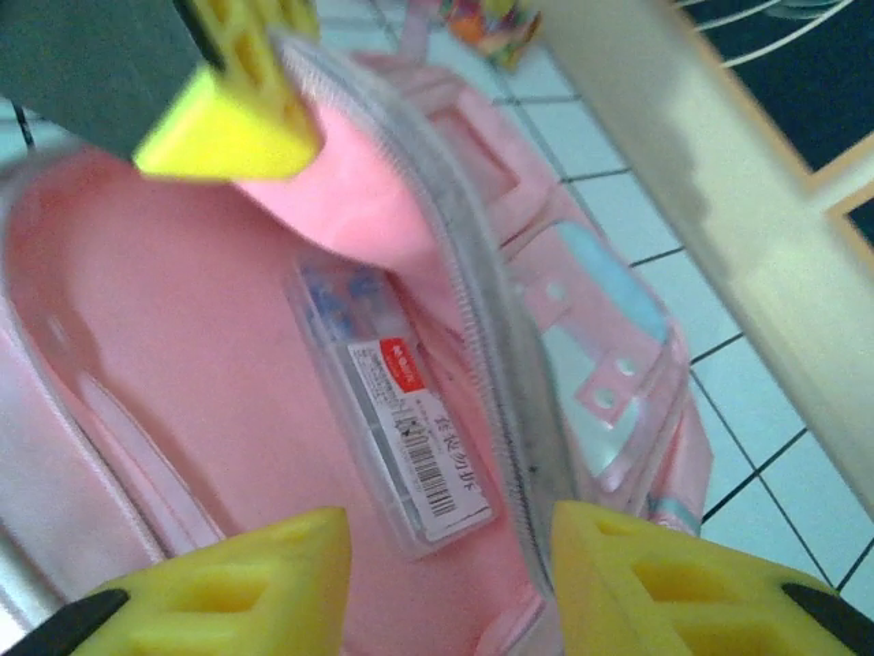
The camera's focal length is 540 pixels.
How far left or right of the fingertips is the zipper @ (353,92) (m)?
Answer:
It's 0.021 m to the left.
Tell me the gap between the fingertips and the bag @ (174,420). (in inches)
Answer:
Roughly 4.4 in.
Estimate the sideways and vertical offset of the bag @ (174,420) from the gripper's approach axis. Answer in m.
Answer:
The gripper should go 0.084 m to the left and 0.027 m down.
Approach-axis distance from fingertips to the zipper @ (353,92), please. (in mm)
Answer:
About 62 mm.
